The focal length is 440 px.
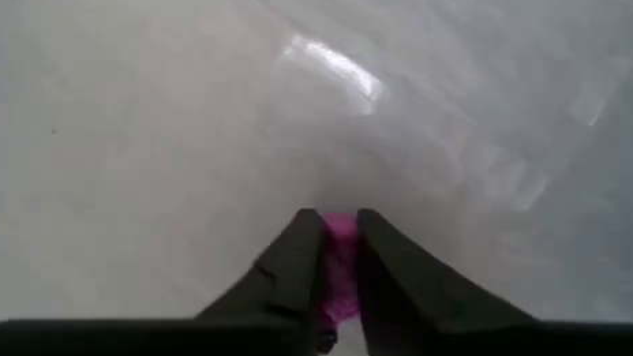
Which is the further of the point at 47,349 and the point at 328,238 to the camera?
the point at 328,238

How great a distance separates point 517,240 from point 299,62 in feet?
0.23

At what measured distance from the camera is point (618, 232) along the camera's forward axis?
0.351 feet

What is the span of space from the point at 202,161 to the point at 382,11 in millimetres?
62

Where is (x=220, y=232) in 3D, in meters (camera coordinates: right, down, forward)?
(-0.026, 0.014, 0.117)

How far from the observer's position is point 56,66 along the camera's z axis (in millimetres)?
122

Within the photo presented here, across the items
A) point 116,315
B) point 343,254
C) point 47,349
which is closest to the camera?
point 47,349

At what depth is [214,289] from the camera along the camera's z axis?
0.12m

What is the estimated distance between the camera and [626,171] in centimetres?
10.7

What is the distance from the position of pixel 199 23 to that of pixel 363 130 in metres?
0.05

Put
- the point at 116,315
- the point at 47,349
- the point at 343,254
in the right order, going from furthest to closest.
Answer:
the point at 116,315
the point at 343,254
the point at 47,349

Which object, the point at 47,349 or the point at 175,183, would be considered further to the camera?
the point at 175,183

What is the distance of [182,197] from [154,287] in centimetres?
2.6

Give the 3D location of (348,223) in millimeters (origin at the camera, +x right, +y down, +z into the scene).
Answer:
(7, 10, 104)

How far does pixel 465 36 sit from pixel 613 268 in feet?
0.21

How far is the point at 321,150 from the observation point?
114mm

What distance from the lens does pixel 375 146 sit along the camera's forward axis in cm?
11.3

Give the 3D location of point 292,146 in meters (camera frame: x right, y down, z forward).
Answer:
(-0.006, -0.008, 0.115)

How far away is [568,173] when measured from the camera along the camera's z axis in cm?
10.8

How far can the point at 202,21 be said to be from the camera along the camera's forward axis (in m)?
0.12

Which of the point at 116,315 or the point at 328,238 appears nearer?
the point at 328,238

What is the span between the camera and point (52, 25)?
12.2 cm

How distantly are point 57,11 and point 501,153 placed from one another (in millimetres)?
129
